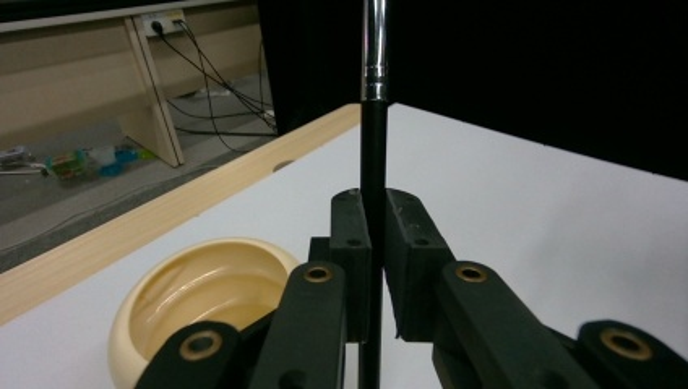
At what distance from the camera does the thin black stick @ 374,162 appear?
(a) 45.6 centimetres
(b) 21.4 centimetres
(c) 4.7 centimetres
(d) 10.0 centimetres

d

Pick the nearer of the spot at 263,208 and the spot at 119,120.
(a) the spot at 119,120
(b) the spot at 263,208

b

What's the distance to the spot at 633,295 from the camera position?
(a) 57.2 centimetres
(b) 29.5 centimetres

b

